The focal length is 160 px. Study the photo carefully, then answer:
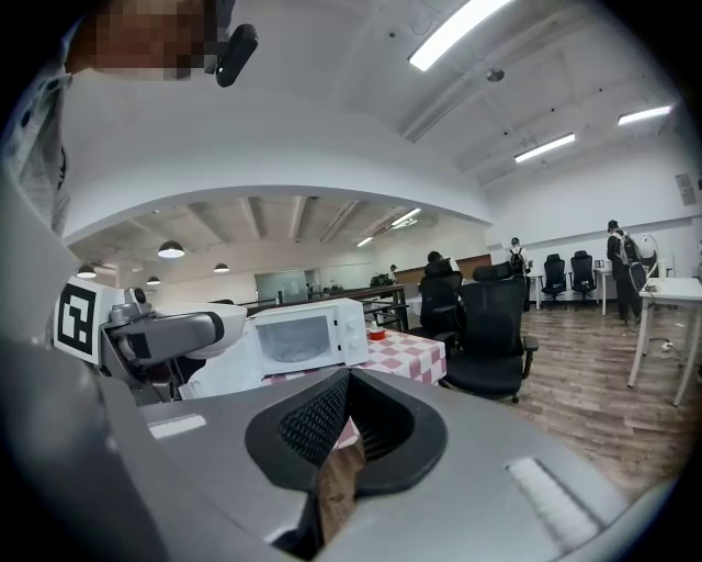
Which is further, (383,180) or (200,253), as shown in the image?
(200,253)

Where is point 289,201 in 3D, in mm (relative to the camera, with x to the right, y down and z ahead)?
(-1766, -2318, 4143)

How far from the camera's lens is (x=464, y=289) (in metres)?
1.275

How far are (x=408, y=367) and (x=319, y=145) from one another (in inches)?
89.14

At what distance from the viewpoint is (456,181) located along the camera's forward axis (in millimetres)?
2732

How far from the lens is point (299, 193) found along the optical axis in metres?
1.609

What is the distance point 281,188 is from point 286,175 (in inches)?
5.84

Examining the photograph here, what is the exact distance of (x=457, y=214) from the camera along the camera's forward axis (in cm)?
271.5

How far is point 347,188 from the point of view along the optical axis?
5.523ft

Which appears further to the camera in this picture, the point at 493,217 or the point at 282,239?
the point at 282,239

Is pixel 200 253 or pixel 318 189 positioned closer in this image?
pixel 318 189

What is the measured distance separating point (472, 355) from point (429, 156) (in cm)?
324.3

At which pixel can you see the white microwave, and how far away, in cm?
[280,341], 76.8 cm

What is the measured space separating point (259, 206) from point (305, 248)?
2.478 metres

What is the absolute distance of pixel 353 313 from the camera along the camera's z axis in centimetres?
61.1

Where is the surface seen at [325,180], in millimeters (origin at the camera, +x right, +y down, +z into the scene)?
(-292, -1113, 1581)

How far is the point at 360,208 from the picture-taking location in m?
4.737

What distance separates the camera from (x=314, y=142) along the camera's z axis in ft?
5.086
